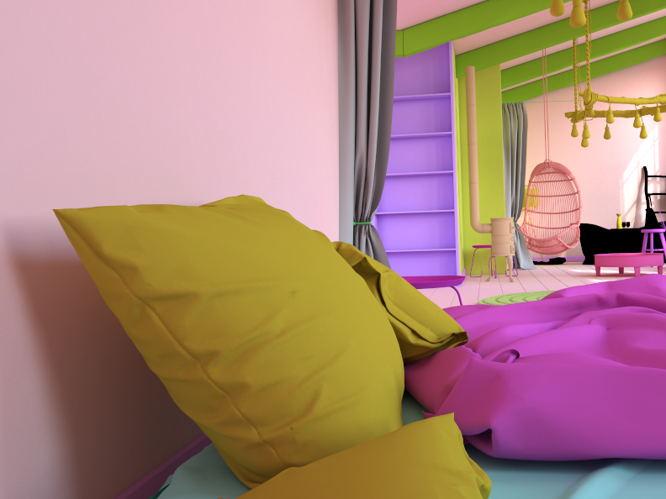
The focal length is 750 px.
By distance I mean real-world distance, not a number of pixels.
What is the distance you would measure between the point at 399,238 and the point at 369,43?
16.0 ft

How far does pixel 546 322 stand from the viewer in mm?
2442

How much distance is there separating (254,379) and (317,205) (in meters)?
2.55

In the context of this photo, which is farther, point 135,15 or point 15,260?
point 135,15

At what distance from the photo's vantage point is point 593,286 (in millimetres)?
2748

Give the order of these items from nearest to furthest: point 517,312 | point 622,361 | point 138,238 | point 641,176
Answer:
point 138,238, point 622,361, point 517,312, point 641,176

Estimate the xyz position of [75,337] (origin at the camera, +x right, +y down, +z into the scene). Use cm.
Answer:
(-54, 18, 159)

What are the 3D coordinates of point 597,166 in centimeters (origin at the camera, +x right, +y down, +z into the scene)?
(496, -155, 1375)

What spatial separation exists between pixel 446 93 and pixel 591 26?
96.7 inches

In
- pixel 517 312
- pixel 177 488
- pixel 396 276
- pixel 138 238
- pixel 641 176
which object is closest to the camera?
pixel 138 238

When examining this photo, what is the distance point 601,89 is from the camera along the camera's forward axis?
13.7 metres

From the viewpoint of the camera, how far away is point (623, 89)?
1362 cm

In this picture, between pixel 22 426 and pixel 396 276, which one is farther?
pixel 396 276

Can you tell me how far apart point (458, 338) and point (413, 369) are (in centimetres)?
16

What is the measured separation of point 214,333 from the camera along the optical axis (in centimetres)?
136

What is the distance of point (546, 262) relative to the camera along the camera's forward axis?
1356 centimetres

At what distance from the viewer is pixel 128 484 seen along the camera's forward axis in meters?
1.80

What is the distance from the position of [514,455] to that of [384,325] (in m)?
0.43

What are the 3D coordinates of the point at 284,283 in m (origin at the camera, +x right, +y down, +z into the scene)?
(-0.09, 0.07, 1.46)

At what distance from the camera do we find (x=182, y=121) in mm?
2174

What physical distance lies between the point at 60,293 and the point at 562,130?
13.5m

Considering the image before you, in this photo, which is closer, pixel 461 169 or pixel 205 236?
pixel 205 236

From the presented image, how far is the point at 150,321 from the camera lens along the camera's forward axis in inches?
53.8
